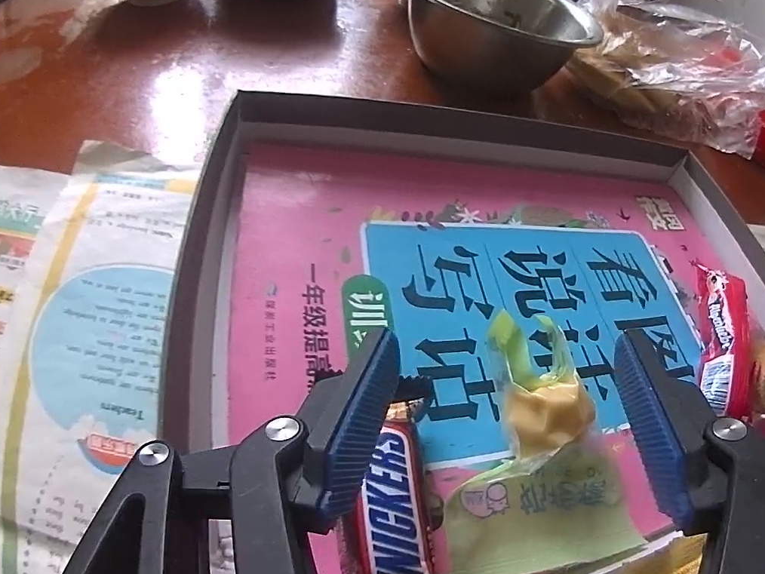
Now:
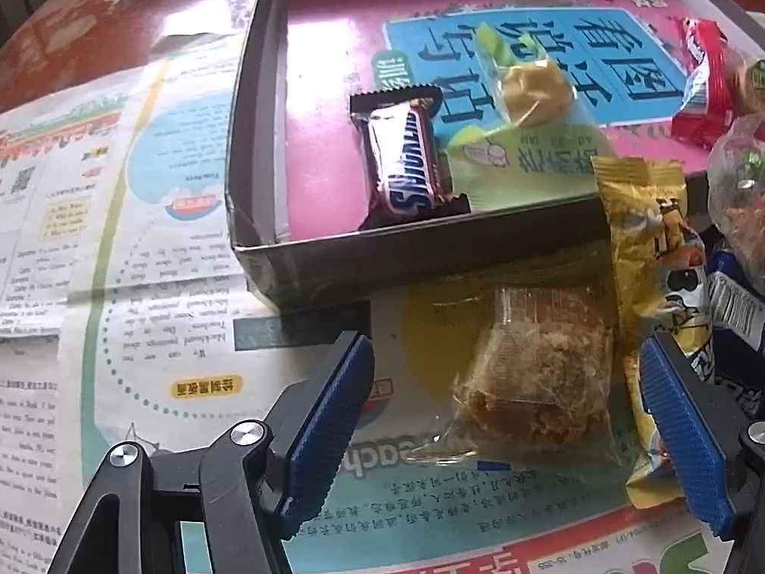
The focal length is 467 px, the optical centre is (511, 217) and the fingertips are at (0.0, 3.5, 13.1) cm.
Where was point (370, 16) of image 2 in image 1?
[346, 204]
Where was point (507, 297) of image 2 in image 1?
out of view
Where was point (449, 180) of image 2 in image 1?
[446, 556]
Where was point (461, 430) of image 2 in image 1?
out of view
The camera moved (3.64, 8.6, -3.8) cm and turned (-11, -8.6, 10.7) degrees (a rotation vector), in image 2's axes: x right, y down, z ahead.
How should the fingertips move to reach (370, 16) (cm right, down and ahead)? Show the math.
In image 1: (346, 204)
Lens distortion: too large to triangulate
Depth: about 25.2 cm
Right of the camera: about -8.5 cm
Down from the camera: about -12.0 cm
From the fingertips = (right, down, depth) - fingertips = (-8.5, -12.0, 25.2) - (0.0, 3.5, 13.1) = (-8.5, -15.5, 12.1) cm
Between the fingers? no
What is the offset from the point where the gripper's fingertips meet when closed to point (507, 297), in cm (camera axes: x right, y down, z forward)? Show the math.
In image 1: out of view, so can't triangulate
Depth: about 13.7 cm
Right of the camera = (x - centre x) * depth / focal length = (507 - 511) * 13.7 / 467 = -0.1 cm
Down from the camera = (y - centre y) * depth / focal length = (297 - 217) * 13.7 / 467 = 2.3 cm
From the fingertips = (right, down, depth) - fingertips = (-0.1, 2.3, 13.7) - (0.0, 3.5, 13.1) = (-0.1, -1.2, 0.6) cm
Between the fingers? maybe
